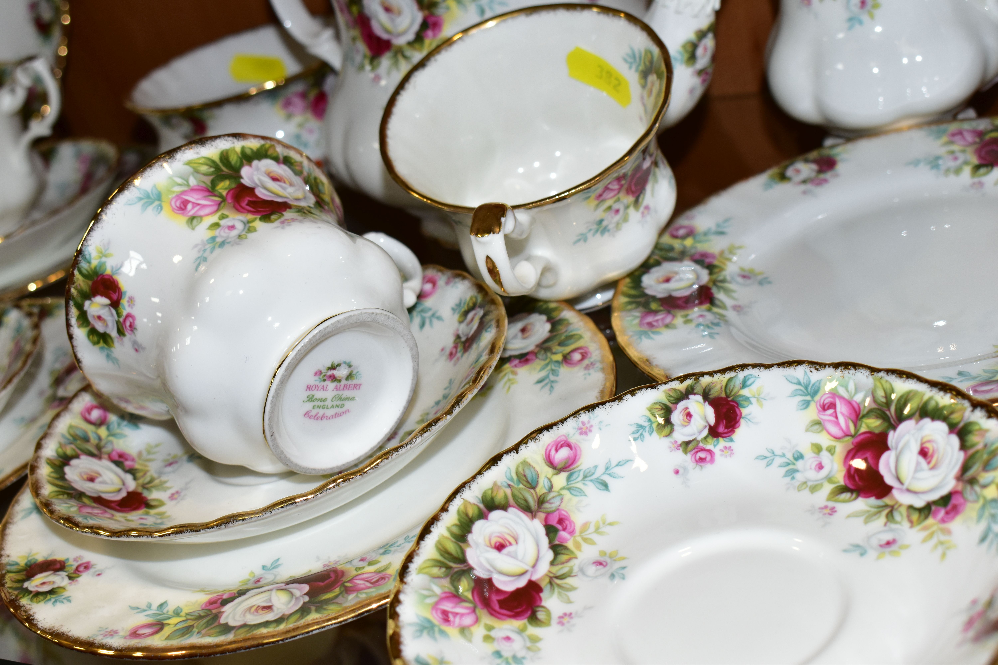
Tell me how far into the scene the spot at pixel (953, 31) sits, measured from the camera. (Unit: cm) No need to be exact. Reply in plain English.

The camera depth at the spot at pixel (953, 31) is 42 cm.

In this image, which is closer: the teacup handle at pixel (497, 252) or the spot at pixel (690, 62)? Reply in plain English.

Of the teacup handle at pixel (497, 252) and the spot at pixel (690, 62), the camera is closer to the teacup handle at pixel (497, 252).

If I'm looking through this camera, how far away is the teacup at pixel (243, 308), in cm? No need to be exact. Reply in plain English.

The teacup at pixel (243, 308) appears at a camera distance of 35 cm.

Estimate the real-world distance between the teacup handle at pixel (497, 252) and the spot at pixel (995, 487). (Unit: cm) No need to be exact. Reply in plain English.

Measured in 3D, the distance from the teacup handle at pixel (497, 252) to the spot at pixel (995, 487) is 14 cm.

